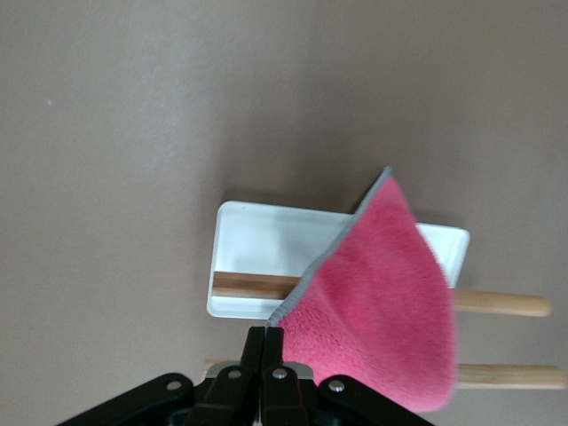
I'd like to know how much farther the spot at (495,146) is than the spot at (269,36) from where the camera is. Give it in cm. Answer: 6 centimetres.
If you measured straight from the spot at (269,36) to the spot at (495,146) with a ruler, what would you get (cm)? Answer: 23 centimetres.
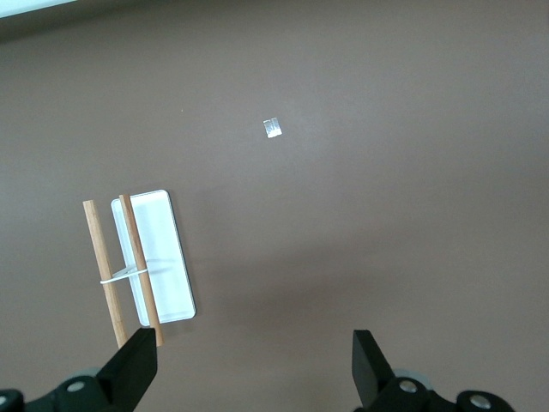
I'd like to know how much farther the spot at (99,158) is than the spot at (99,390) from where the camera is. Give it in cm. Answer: 50 centimetres.
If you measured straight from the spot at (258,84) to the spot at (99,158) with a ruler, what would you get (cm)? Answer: 31 centimetres.
